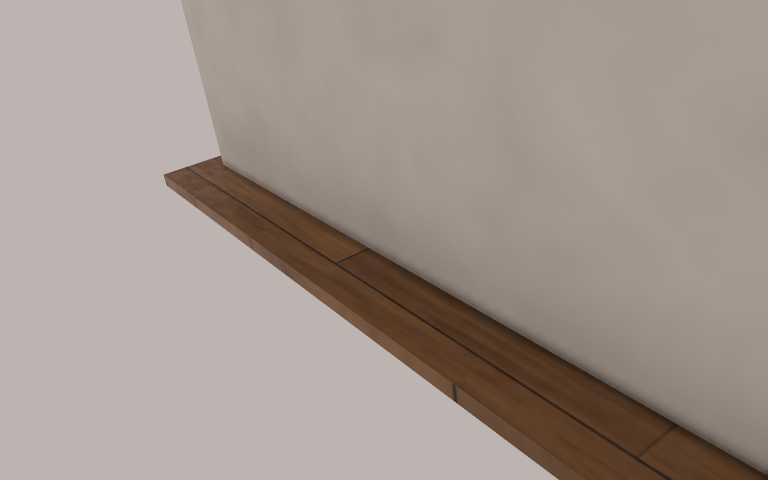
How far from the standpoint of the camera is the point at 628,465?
1.15m

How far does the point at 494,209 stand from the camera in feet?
4.66

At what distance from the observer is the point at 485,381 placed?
4.549 ft

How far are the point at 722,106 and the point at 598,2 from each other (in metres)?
0.25

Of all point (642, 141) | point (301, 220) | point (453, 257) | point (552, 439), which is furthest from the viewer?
point (301, 220)

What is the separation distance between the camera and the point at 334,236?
2063mm

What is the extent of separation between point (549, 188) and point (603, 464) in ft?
1.66

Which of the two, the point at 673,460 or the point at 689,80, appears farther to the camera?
the point at 673,460

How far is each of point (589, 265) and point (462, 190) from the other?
355 mm

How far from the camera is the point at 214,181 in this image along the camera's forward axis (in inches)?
103.01

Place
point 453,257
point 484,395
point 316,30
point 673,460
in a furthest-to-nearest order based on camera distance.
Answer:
point 316,30 > point 453,257 > point 484,395 > point 673,460

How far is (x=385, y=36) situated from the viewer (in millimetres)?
1507

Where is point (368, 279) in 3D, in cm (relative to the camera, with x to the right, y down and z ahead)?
(-4.2, 10.8, 180.9)

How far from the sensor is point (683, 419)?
3.940 ft

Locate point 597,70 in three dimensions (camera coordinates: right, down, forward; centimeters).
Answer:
(34.5, -27.4, 107.1)

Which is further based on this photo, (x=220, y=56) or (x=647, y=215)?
(x=220, y=56)

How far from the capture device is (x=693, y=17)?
0.91 metres

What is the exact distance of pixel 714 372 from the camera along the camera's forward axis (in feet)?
3.63

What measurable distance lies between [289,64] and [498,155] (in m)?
0.86

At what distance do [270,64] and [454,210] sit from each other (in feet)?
2.84

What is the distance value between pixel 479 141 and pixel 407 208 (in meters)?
0.38

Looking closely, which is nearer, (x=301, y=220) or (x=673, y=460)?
(x=673, y=460)

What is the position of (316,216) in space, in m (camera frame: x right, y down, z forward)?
(-0.223, -0.078, 2.195)
